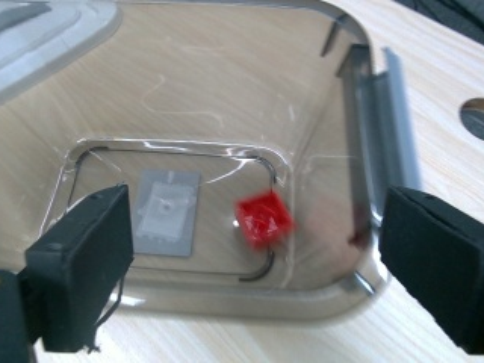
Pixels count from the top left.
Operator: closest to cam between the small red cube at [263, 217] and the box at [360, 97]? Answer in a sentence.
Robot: The small red cube at [263, 217] and the box at [360, 97] differ in depth, and the closer of them is the box.
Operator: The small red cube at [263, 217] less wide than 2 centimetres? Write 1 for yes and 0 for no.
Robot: 0
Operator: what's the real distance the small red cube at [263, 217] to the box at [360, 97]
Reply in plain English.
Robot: Straight-line distance, the small red cube at [263, 217] to the box at [360, 97]: 11.9 centimetres.
